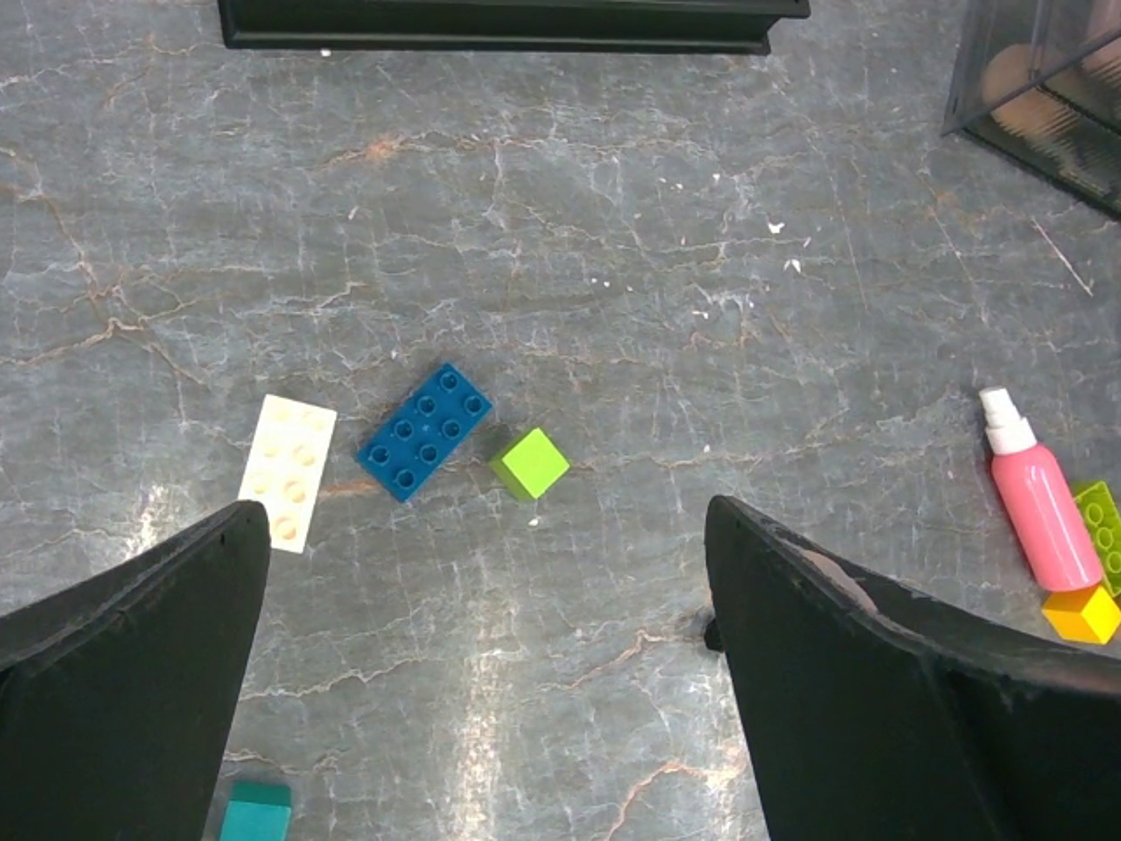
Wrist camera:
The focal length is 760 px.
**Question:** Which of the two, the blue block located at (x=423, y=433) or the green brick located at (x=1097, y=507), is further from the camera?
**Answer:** The more distant is the green brick.

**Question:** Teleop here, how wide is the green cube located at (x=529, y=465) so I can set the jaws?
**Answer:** My estimate is 3 centimeters.

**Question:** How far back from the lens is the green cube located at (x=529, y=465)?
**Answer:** It's 35 centimeters away.

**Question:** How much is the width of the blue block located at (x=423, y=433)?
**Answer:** Somewhere near 3 centimeters.

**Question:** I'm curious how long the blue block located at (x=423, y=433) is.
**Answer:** About 6 centimeters.

